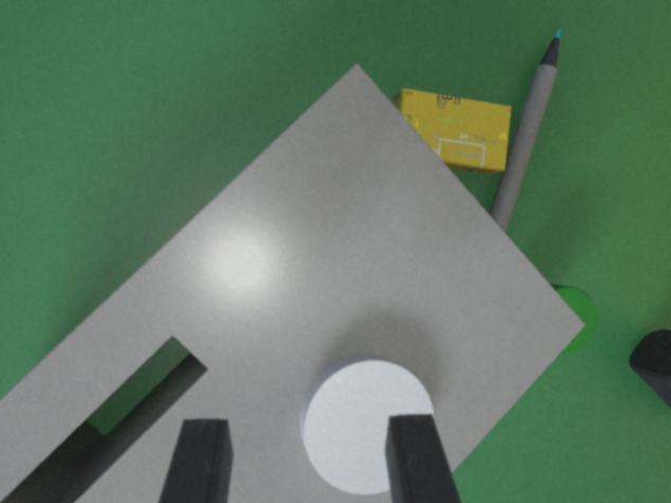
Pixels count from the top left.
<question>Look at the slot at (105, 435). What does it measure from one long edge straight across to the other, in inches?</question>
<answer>approximately 0.6 in</answer>
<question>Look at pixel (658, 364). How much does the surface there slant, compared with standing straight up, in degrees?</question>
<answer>approximately 0 degrees</answer>
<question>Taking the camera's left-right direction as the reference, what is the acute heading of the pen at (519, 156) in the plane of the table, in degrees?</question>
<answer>approximately 71 degrees</answer>
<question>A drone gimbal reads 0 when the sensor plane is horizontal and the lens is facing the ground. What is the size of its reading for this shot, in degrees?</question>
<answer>approximately 12 degrees</answer>
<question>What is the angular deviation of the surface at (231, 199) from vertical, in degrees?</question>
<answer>approximately 90 degrees</answer>
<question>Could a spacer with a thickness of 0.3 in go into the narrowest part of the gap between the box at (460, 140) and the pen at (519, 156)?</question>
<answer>no</answer>
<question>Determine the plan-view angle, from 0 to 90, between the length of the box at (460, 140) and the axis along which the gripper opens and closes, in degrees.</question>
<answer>approximately 7 degrees</answer>
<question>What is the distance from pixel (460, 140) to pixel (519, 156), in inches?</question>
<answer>approximately 1.3 in</answer>
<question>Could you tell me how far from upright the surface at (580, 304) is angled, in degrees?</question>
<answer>approximately 90 degrees</answer>
